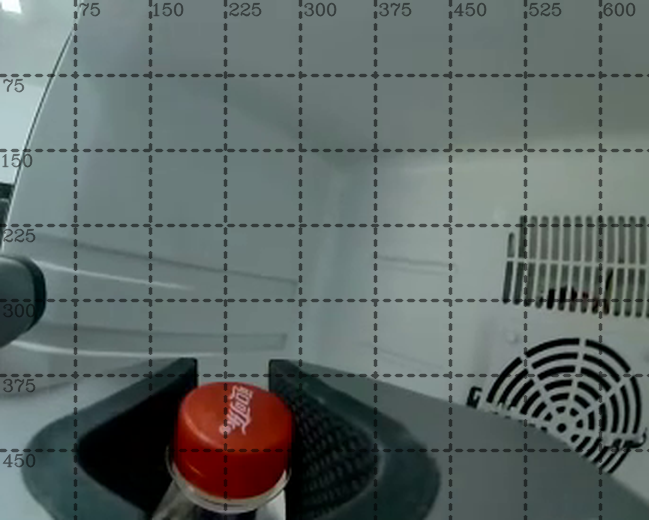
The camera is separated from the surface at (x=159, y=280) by 13.3 centimeters.
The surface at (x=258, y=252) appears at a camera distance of 18.1 centimeters.
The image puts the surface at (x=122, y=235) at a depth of 11.5 centimeters.
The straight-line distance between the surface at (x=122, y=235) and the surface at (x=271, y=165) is 10.3 centimeters.
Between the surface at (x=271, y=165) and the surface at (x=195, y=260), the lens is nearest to the surface at (x=195, y=260).
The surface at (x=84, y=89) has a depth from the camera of 8.9 centimeters.
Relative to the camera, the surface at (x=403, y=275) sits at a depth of 19.9 centimeters.
